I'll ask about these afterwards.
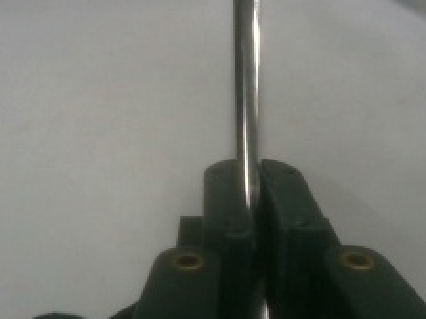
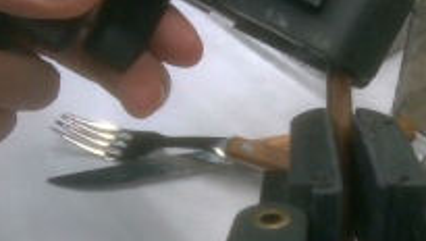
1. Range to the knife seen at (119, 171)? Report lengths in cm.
26 centimeters.
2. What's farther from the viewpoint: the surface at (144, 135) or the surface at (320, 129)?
The surface at (144, 135).
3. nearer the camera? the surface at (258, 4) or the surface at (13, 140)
The surface at (258, 4).
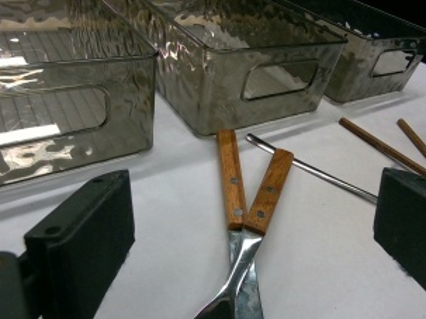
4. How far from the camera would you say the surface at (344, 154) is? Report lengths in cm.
27 centimeters.
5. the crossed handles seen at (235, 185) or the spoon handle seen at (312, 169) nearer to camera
The crossed handles.
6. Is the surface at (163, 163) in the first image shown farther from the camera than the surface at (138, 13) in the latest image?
No.
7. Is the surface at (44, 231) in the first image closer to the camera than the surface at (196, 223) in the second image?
Yes.
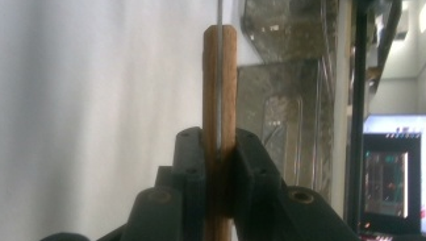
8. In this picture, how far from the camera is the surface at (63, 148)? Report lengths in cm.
11 centimeters.
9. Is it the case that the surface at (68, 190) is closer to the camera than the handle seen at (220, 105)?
No.
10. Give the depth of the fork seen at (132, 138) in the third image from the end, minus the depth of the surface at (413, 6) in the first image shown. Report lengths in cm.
14 centimeters.
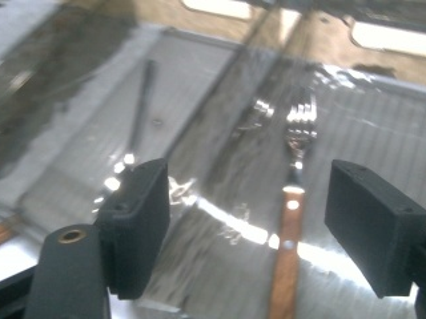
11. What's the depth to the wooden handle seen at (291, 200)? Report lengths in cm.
20 centimeters.
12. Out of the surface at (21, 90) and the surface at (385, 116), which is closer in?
The surface at (385, 116).
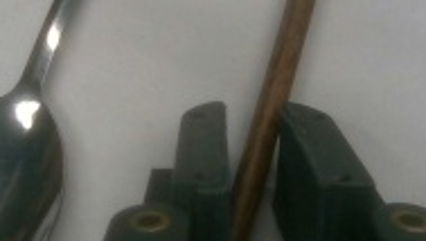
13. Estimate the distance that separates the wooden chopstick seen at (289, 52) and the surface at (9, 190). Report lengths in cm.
7 centimeters.
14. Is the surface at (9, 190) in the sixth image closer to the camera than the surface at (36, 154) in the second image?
Yes.
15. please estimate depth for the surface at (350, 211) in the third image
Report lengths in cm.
21 centimeters.
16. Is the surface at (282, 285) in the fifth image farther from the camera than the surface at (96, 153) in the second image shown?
No.
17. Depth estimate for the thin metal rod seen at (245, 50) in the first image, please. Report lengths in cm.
13 centimeters.
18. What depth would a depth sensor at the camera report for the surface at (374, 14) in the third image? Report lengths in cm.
42 centimeters.
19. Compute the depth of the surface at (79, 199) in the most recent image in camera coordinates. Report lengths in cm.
11 centimeters.
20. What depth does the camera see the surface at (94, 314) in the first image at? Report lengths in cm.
11 centimeters.
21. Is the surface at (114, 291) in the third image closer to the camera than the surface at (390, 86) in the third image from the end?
Yes.
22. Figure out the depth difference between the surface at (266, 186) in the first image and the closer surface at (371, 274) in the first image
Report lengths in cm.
2 centimeters.
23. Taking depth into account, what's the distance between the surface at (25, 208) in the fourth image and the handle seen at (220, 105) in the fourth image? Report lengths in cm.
8 centimeters.
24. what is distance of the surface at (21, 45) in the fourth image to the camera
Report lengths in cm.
9 centimeters.
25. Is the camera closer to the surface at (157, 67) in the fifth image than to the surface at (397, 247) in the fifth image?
No.
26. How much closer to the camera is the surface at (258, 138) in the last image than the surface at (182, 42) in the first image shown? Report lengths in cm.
2 centimeters.
